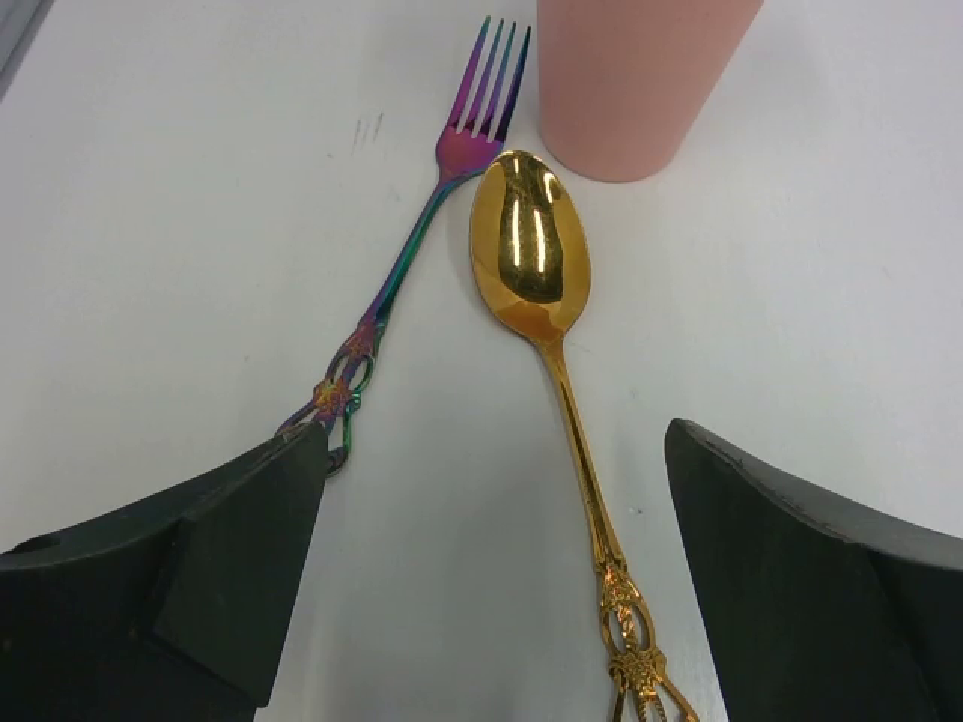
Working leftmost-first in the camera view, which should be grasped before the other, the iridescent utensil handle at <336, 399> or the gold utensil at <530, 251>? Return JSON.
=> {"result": "the iridescent utensil handle"}
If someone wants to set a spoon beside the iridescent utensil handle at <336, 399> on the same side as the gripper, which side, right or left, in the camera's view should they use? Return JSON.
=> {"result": "right"}
